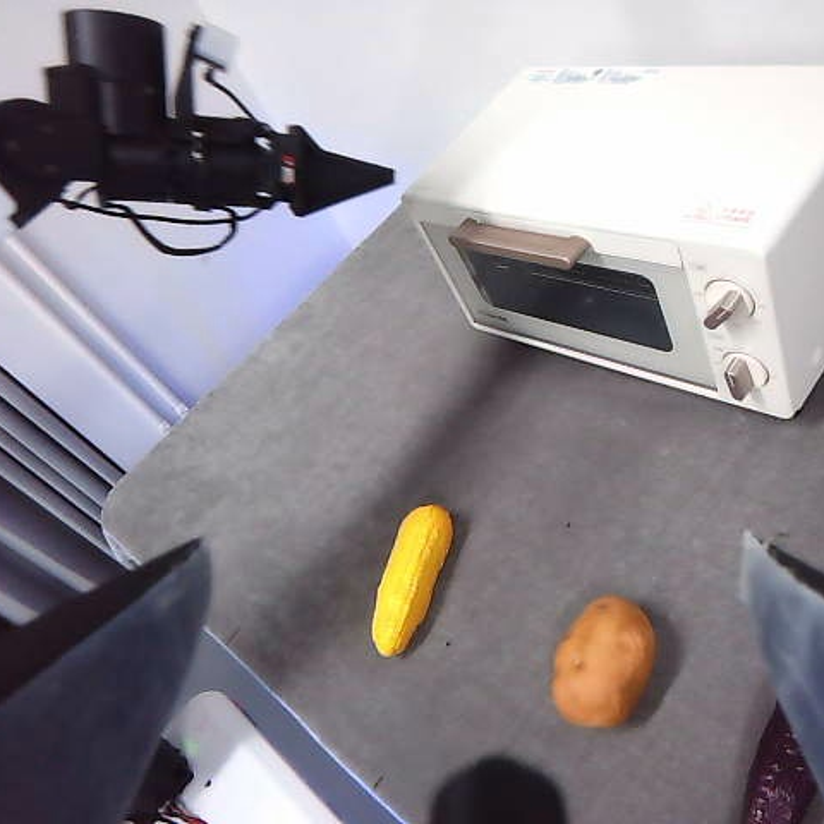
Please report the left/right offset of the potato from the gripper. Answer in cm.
7.9 centimeters right
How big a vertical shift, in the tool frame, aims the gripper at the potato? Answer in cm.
26.6 centimeters down
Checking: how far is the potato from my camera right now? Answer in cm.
51.4 centimeters
